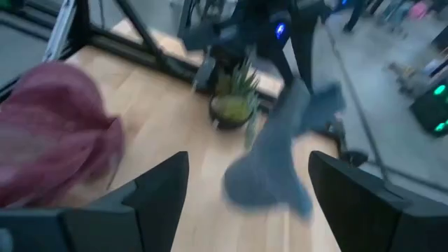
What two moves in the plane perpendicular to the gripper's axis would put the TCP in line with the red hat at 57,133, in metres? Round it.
Left by 0.25 metres and down by 0.07 metres.
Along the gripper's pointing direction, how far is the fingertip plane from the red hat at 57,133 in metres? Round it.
0.21 metres.
